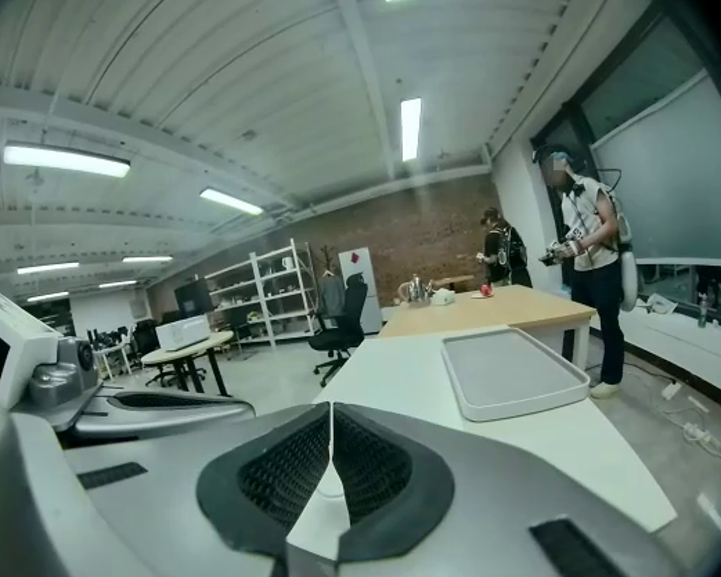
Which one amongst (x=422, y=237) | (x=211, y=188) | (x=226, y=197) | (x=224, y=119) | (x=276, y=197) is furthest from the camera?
(x=422, y=237)

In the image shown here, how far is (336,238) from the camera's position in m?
4.17

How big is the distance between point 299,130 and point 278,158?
1.909ft

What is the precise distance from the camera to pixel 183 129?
4.411ft

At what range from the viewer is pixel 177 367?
166.9cm

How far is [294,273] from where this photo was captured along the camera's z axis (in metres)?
4.19

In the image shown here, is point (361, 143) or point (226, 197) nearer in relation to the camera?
point (226, 197)

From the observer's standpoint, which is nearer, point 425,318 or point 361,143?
point 425,318

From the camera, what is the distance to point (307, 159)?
2753 mm

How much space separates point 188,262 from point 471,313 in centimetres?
692.2

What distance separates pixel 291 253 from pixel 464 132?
3.67 metres

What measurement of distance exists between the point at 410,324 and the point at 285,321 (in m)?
4.00

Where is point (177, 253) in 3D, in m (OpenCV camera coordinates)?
(-5.135, -1.083, 4.623)

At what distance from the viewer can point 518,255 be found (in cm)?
206.8

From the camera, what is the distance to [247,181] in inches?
98.47

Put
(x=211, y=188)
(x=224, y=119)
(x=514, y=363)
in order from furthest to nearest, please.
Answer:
1. (x=211, y=188)
2. (x=224, y=119)
3. (x=514, y=363)

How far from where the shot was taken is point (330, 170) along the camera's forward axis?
3.25 m

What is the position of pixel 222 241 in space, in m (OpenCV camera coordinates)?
(-3.535, -1.279, 4.668)

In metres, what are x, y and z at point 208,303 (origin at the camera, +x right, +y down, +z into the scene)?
(-2.909, 0.263, 3.384)

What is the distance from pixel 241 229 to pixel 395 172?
330.3cm

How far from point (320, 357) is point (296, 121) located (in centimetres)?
303.9

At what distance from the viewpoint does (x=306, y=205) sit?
4.13 meters
